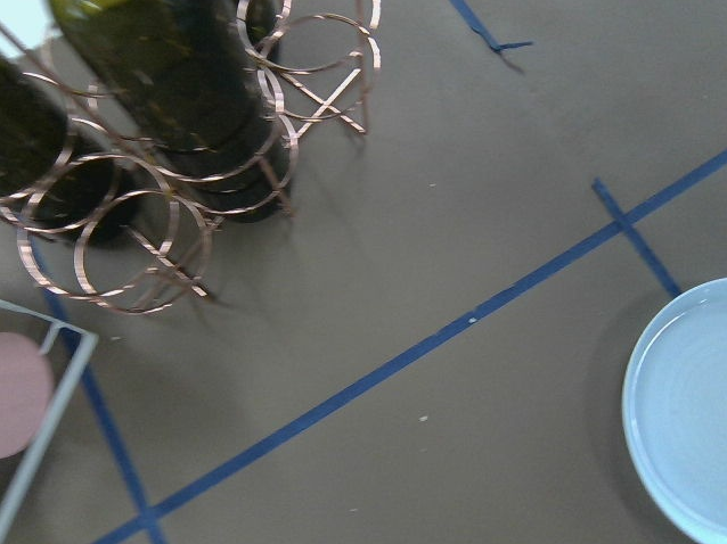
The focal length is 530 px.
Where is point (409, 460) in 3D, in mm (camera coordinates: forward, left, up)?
(403, -35, -144)

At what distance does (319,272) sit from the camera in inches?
17.28

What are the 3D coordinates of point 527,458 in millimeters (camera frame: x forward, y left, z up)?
(397, -123, -140)

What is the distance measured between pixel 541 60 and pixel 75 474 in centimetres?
51.6

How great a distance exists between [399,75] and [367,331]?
0.757 ft

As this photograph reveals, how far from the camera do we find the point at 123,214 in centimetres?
45.7

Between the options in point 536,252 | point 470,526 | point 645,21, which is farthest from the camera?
point 645,21

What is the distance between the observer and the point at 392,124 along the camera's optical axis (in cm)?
46.4

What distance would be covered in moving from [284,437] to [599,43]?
428 mm

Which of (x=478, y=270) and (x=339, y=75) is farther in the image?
(x=339, y=75)

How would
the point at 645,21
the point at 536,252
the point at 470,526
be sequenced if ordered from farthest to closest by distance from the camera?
the point at 645,21 → the point at 536,252 → the point at 470,526

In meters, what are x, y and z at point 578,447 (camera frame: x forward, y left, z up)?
(0.395, -0.161, -0.132)

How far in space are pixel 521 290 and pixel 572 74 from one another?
0.645 feet

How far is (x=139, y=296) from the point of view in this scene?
1.446ft

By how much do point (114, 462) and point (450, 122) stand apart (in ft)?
1.286

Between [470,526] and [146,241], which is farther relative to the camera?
[146,241]

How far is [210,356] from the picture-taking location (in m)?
0.430

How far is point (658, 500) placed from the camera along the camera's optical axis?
377 millimetres

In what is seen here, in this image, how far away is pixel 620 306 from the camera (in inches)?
16.29

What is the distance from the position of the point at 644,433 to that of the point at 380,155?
30.1 cm

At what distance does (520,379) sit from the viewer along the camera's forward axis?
1.344 feet

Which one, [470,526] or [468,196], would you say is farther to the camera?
[468,196]

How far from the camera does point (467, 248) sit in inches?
17.09
